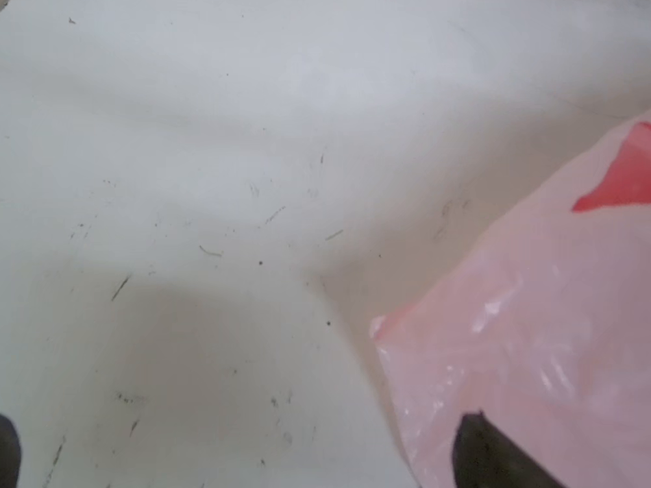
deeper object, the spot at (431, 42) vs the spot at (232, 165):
the spot at (431, 42)
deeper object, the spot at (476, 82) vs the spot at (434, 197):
the spot at (476, 82)
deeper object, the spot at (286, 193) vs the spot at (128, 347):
the spot at (286, 193)
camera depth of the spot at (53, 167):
0.201m
